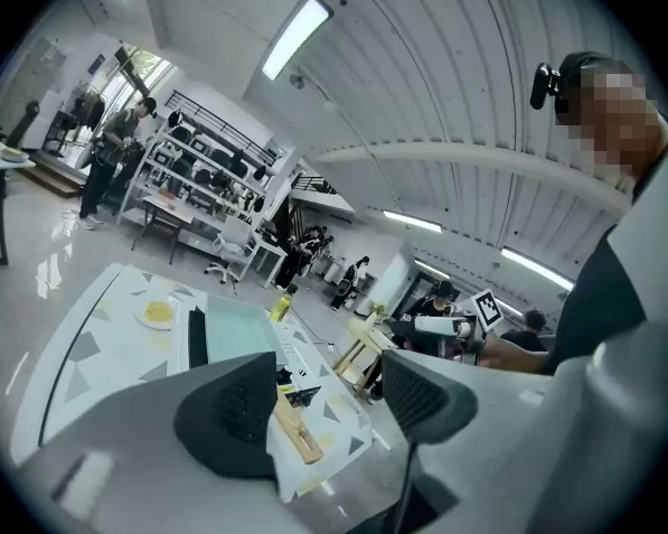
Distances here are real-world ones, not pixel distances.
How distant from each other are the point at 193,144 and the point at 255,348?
2.988 metres

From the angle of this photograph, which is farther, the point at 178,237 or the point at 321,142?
the point at 321,142

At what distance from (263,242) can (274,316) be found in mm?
2257

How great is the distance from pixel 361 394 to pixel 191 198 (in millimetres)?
4068

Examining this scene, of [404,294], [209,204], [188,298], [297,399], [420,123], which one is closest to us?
[297,399]

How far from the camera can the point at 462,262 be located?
3843mm

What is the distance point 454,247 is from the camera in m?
3.485

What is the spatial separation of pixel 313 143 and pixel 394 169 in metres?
1.733

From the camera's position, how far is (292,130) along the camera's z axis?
277.8 cm

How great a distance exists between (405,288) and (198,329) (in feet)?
18.104

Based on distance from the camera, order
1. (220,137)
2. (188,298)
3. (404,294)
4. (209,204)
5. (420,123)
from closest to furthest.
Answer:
1. (188,298)
2. (420,123)
3. (220,137)
4. (209,204)
5. (404,294)

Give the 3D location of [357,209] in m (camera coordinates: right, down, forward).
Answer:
(0.644, -1.562, 4.483)

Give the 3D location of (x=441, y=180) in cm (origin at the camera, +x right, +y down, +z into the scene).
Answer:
(151.8, -122.6, 203.3)

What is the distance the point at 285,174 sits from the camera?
299.3 cm

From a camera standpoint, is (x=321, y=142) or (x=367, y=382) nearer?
(x=367, y=382)

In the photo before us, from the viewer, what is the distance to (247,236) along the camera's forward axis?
248.1 centimetres

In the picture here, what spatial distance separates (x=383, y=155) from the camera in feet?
6.660

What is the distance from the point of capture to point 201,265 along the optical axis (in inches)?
83.57

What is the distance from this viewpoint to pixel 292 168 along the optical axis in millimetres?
3037

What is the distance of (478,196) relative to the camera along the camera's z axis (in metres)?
1.782

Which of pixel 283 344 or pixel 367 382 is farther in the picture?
pixel 367 382

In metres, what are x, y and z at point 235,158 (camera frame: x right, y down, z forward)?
(-1.451, -1.630, 2.064)

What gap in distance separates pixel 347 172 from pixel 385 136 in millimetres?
1606
